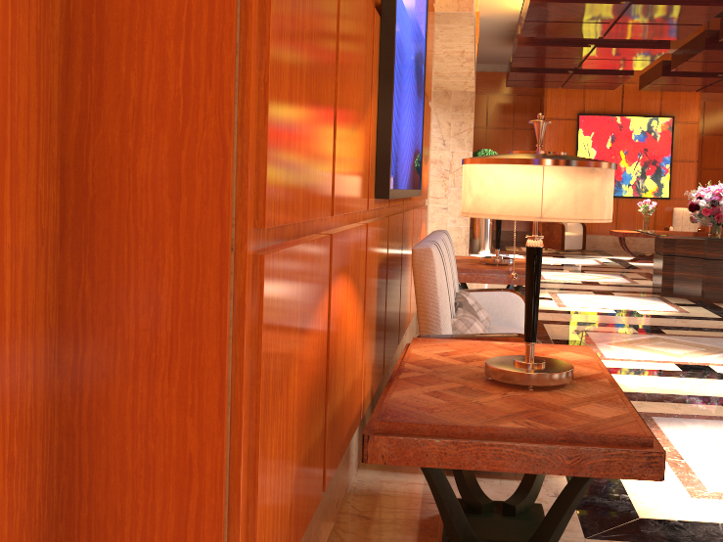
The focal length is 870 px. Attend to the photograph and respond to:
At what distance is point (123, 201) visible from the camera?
163 centimetres

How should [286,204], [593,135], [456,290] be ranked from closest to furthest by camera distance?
[286,204] < [456,290] < [593,135]

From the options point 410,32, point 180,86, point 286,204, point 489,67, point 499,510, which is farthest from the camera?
point 489,67

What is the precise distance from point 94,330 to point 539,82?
51.3 ft

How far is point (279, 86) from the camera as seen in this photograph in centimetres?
173

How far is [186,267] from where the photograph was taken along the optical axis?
5.33 ft

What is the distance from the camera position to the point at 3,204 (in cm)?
146

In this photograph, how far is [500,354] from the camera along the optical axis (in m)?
3.03

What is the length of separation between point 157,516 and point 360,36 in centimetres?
173

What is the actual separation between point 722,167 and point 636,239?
11.6 feet

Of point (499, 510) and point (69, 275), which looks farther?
point (499, 510)

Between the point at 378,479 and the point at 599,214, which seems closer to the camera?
the point at 599,214

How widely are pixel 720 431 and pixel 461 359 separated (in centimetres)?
210

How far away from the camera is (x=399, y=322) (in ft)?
16.1

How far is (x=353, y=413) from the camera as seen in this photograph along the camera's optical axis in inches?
122

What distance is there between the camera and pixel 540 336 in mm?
7086

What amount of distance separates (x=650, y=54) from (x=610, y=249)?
635 cm

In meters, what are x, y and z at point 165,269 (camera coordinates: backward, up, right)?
(-1.63, 0.00, -0.36)

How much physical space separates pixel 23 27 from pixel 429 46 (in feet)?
17.6

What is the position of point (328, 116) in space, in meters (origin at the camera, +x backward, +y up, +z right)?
(-2.30, 0.41, -0.09)

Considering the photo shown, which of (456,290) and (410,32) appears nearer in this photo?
(410,32)

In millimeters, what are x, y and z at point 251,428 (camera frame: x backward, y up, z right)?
(-1719, -306, -212)

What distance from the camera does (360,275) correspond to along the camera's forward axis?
311cm
